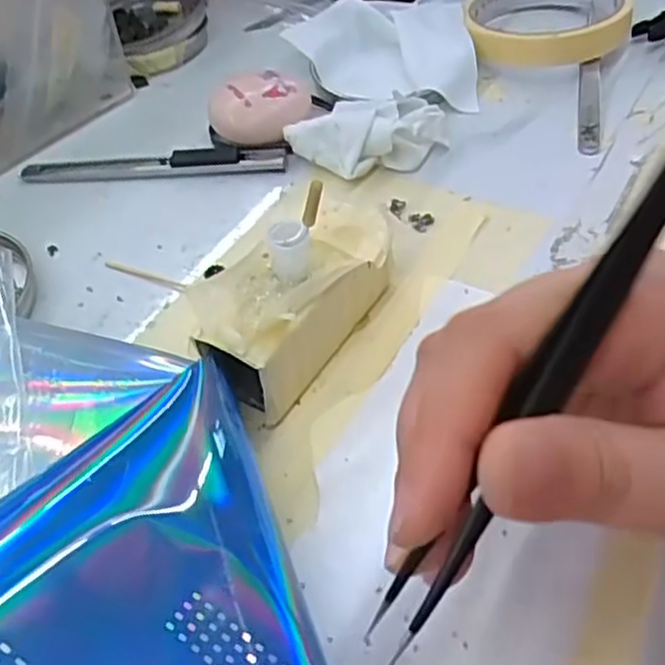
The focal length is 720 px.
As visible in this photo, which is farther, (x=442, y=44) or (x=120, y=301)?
(x=442, y=44)

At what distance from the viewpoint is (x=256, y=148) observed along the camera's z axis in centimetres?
34.3

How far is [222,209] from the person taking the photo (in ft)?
1.058

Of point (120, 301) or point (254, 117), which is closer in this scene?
point (120, 301)

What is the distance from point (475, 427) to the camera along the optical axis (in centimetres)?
13.9

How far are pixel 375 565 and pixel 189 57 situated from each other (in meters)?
0.320

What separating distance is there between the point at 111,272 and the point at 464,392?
0.666 ft

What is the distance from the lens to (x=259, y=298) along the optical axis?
236 mm

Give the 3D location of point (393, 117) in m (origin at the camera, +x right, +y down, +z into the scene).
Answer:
(0.028, -0.097, 0.327)

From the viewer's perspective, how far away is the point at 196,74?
411mm

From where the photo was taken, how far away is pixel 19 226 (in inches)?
12.73

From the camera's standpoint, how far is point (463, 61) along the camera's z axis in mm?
375

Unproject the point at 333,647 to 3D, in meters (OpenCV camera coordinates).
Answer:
(0.000, 0.084, 0.193)

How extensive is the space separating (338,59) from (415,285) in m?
0.177

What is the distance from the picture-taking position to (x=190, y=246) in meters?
0.310

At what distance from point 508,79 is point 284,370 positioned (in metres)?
0.228

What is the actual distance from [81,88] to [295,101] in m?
0.119

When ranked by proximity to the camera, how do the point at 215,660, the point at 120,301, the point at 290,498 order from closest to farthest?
the point at 215,660 < the point at 290,498 < the point at 120,301

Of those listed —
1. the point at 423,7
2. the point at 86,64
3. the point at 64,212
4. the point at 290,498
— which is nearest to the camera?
the point at 290,498

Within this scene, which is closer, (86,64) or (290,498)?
(290,498)

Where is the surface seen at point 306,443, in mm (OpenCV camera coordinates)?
(-9, 36, 236)

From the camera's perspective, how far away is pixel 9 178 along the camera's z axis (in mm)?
349

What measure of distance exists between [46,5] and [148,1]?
0.115m
